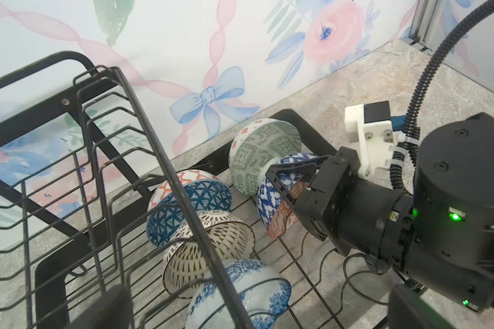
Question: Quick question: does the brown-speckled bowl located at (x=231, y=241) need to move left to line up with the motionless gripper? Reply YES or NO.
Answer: NO

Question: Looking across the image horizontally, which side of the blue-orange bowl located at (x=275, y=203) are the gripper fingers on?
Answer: Left

